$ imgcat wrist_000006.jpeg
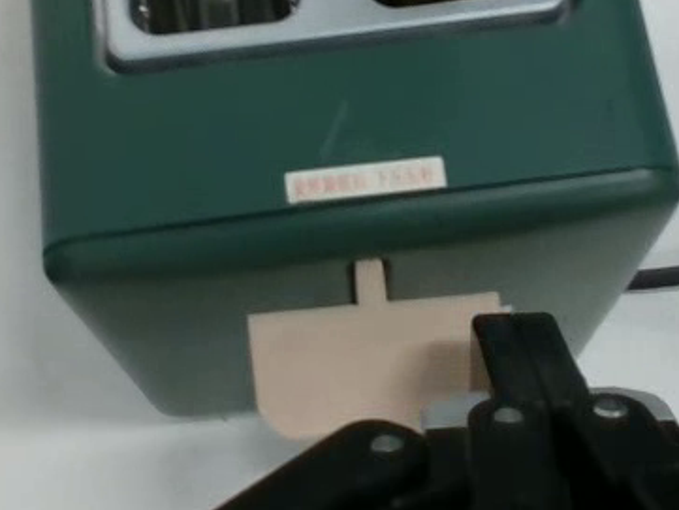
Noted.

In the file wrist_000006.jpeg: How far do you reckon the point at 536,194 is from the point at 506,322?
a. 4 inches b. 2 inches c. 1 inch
c
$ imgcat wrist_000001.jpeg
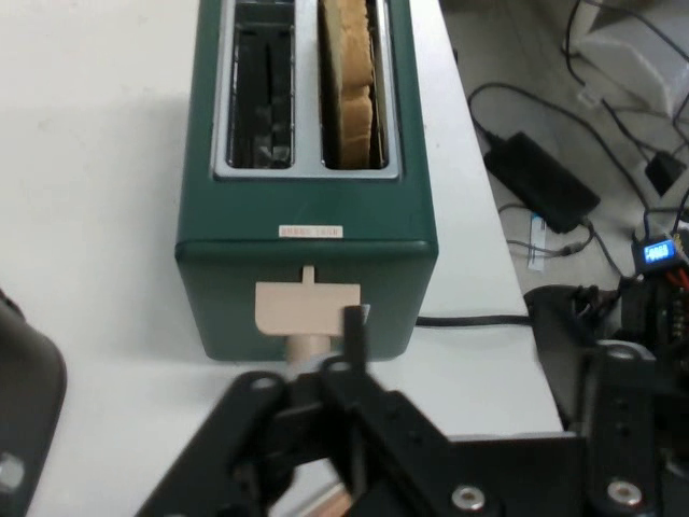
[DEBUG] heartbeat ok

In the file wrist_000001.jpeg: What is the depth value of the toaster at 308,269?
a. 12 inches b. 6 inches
a
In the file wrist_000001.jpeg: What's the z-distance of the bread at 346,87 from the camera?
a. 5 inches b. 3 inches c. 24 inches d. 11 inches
d
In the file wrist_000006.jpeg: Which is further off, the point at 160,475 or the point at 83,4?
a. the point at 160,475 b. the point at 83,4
a
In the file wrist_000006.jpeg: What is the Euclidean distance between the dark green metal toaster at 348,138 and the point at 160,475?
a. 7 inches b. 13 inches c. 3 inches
a
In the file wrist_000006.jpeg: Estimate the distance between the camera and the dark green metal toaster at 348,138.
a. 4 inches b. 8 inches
b
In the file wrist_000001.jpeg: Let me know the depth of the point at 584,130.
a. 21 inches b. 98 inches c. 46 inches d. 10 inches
c
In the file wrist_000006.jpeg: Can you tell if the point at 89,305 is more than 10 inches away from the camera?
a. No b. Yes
a
